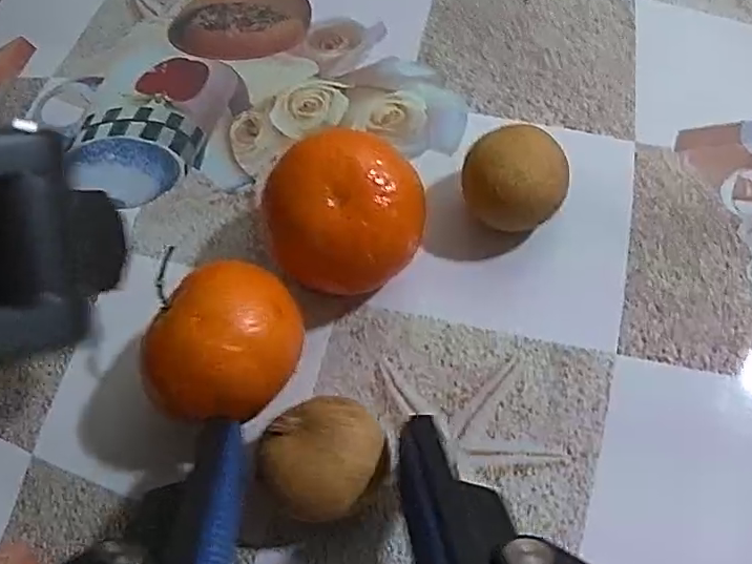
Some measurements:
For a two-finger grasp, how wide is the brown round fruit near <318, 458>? 2.5 cm.
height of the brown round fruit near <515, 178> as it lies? 2.1 cm.
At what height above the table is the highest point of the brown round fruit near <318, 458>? 2.2 cm.
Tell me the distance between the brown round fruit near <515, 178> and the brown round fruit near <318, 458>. 7.3 cm.
